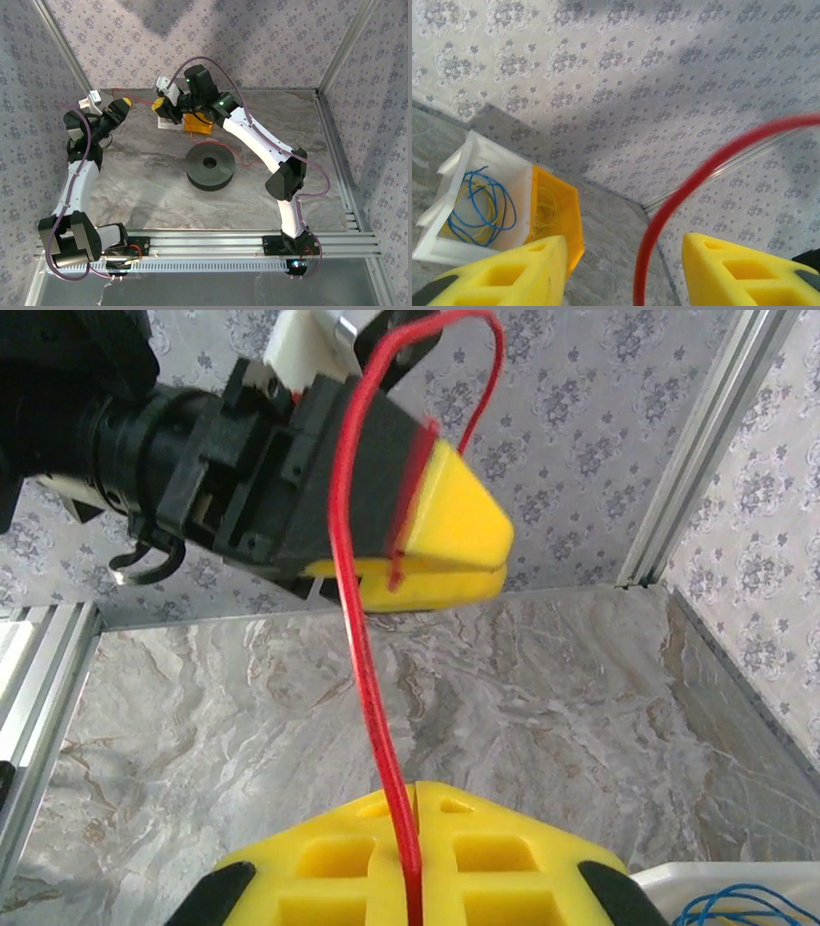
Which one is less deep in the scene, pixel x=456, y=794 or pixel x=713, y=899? Pixel x=456, y=794.
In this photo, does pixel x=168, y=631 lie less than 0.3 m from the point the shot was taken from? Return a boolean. False
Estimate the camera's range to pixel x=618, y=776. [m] ~0.473 m.
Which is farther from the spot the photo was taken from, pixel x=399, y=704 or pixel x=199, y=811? Pixel x=399, y=704.
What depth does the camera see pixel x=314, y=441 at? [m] ~0.145 m.
